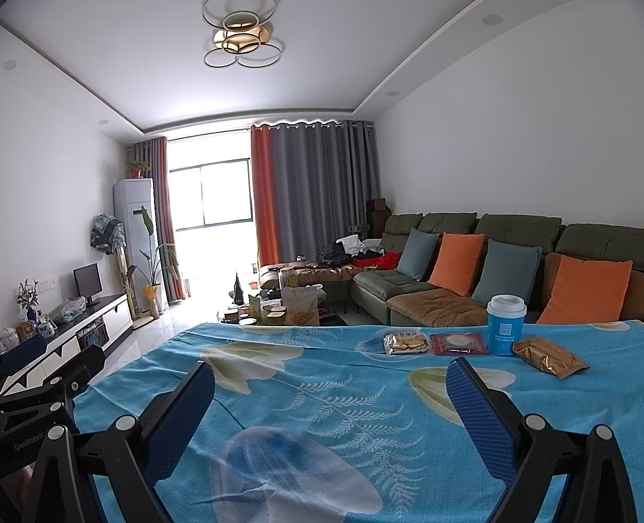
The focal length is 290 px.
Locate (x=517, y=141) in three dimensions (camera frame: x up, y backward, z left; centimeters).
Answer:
(88.2, -154.6, -136.0)

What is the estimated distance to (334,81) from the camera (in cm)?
268.1

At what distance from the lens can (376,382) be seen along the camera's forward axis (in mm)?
315

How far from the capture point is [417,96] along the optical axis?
8.878ft

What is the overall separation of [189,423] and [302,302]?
119.1 cm

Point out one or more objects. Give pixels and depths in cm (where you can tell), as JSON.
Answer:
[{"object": "gold wrapper", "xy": [549, 358], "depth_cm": 26.3}, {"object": "blue cup", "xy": [506, 324], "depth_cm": 32.1}, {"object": "green sofa", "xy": [615, 242]}, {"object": "dark red packet", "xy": [459, 344], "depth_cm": 37.4}]

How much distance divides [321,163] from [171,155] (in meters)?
2.206

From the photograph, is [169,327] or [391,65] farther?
[169,327]

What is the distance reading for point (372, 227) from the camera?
12.325 ft

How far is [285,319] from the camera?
1.219 m

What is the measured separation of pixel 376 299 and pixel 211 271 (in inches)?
108.58

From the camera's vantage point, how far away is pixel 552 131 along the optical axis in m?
1.218

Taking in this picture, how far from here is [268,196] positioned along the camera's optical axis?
3.744m

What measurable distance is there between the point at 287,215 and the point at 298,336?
346.1cm

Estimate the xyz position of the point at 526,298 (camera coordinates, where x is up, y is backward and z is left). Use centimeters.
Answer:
(-16.7, -119.3, -105.4)

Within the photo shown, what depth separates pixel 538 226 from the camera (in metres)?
1.335

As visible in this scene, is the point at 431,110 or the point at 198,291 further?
the point at 198,291

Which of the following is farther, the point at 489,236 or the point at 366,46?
the point at 366,46
